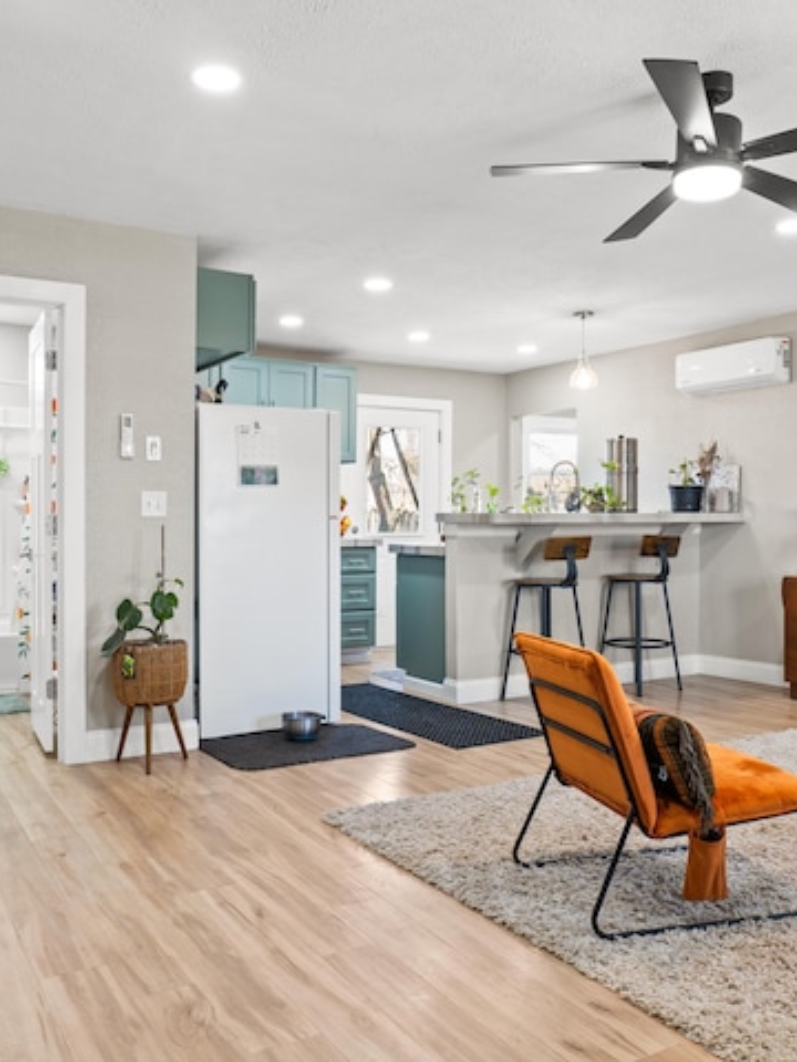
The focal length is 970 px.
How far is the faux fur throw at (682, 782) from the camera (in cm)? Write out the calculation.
Opposite edges: (664, 712), (698, 836)
Real size ≈ 33.1 cm
Size in the image = √((698 - 664)² + (836 - 712)²) = 129 px
Depth = focal length × real size / size in the image = 970 × 33.1 / 129 = 248.9 cm
